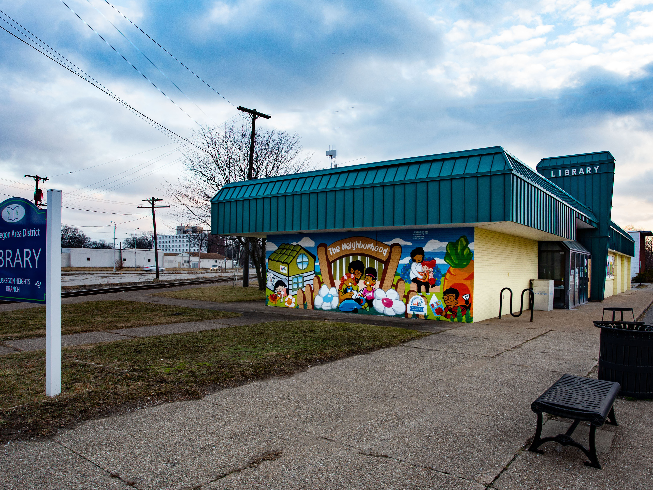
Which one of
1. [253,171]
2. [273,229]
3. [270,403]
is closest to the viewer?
[270,403]

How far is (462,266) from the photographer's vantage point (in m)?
12.3

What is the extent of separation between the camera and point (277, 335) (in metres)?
9.49

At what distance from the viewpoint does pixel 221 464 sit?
345cm

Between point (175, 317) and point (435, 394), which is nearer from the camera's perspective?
point (435, 394)

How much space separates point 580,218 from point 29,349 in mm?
18901

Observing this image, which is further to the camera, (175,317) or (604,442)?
(175,317)

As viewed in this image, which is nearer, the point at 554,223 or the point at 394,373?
the point at 394,373

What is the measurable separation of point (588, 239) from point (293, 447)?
21858 mm

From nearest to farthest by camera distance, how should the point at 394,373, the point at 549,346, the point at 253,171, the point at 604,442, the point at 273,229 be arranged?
1. the point at 604,442
2. the point at 394,373
3. the point at 549,346
4. the point at 273,229
5. the point at 253,171

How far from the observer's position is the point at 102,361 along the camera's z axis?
6.62m

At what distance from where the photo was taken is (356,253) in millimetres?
14100

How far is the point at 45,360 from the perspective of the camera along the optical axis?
6.46 meters

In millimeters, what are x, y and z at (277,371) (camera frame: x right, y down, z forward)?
(-704, 1835, 6371)

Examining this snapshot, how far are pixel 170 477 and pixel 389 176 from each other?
10.4 m

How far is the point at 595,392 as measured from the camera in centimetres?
429

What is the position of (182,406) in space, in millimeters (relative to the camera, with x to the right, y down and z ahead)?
(-1580, 1760, 4784)

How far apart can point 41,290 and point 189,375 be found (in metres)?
2.12

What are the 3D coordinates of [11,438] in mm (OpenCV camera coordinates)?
(-2773, 1703, 3806)

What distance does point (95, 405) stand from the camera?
15.4ft

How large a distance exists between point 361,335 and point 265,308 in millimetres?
6704

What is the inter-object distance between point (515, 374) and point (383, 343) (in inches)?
109

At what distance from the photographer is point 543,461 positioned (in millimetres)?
3684
